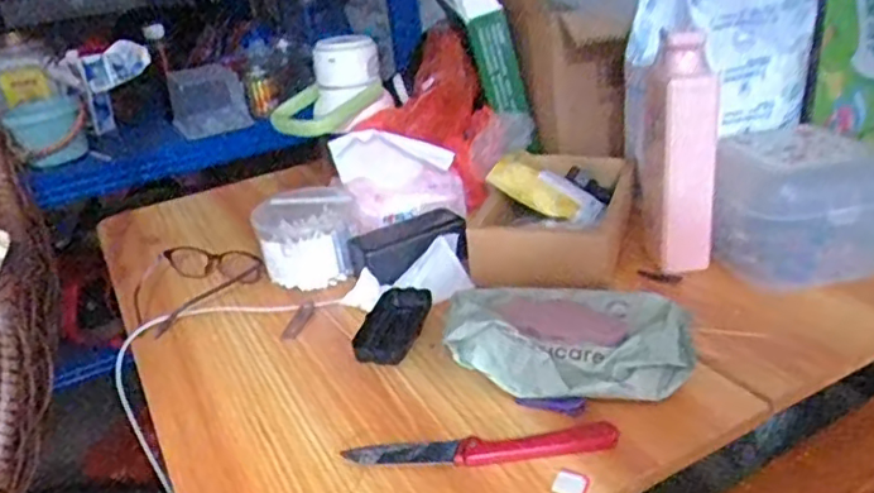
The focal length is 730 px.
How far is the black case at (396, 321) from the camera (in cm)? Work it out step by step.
Opposite edges: (414, 287), (371, 363)
True size across the view ≈ 8.4 cm
Size in pixels = √((414 − 371)² + (363 − 287)²) = 87 px
Distance = focal length × true size ÷ size in pixels = 730 × 8.4 ÷ 87 = 70.5 cm
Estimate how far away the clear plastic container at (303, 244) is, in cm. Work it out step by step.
Opposite edges: (250, 223), (357, 223)
True size across the view ≈ 12.3 cm
Size in pixels = 357 − 250 = 107 px
Distance = focal length × true size ÷ size in pixels = 730 × 12.3 ÷ 107 = 83.9 cm
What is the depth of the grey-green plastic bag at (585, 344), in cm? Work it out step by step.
Opposite edges: (442, 342), (695, 348)
True size across the view ≈ 22.0 cm
Size in pixels = √((695 − 442)² + (348 − 342)²) = 253 px
Distance = focal length × true size ÷ size in pixels = 730 × 22.0 ÷ 253 = 63.5 cm
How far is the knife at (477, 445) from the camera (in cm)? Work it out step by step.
Opposite edges: (354, 462), (619, 435)
True size across the view ≈ 20.2 cm
Size in pixels = √((619 − 354)² + (462 − 435)²) = 266 px
Distance = focal length × true size ÷ size in pixels = 730 × 20.2 ÷ 266 = 55.4 cm
